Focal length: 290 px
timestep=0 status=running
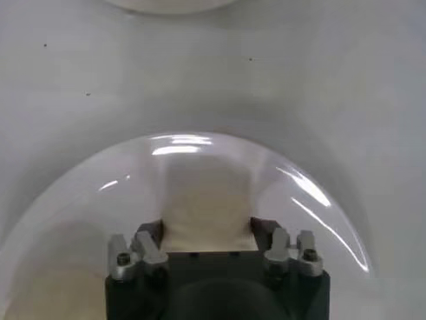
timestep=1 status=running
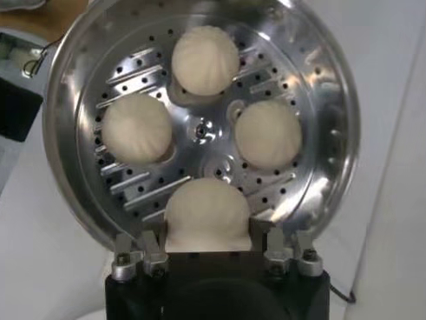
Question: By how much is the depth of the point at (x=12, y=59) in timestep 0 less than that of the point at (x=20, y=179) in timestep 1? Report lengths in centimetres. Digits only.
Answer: 18.7

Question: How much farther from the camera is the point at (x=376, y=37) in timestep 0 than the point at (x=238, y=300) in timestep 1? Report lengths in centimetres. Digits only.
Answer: 16.1

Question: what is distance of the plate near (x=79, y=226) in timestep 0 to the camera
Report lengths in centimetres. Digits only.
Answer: 22.9

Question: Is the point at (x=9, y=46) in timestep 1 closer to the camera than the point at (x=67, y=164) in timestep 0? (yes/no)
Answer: no

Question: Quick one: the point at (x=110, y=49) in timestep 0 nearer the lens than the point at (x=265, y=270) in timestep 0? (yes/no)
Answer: no

